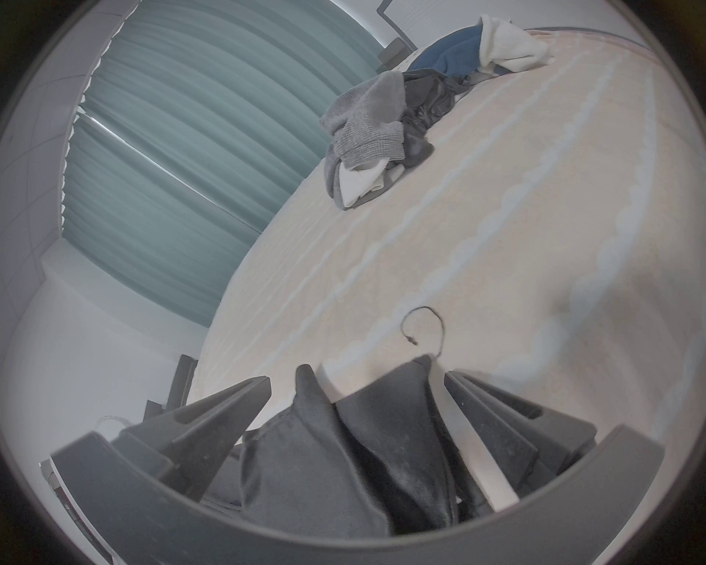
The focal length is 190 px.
Q1. Which has the larger distance to the camera, the spot at pixel (353,400) or the spot at pixel (328,354)?
A1. the spot at pixel (328,354)

Q2. Give me the depth of the spot at pixel (317,419).
A2. around 126 mm

Q3. Say the depth of the spot at pixel (515,348).
A3. around 74 mm

Q4. Let me check the distance from the spot at pixel (515,348) to the spot at pixel (328,354).
A4. around 146 mm

Q5. checking depth order, the spot at pixel (428,153) or the spot at pixel (292,432) nearer the camera?
A5. the spot at pixel (292,432)

Q6. distance the spot at pixel (353,400) and the spot at pixel (317,419)
A6. around 37 mm

Q7. Give the 3D distance separating the spot at pixel (292,432) and the spot at pixel (448,317).
A7. around 168 mm

Q8. distance from camera to the spot at pixel (448,317)?
A8. around 110 mm

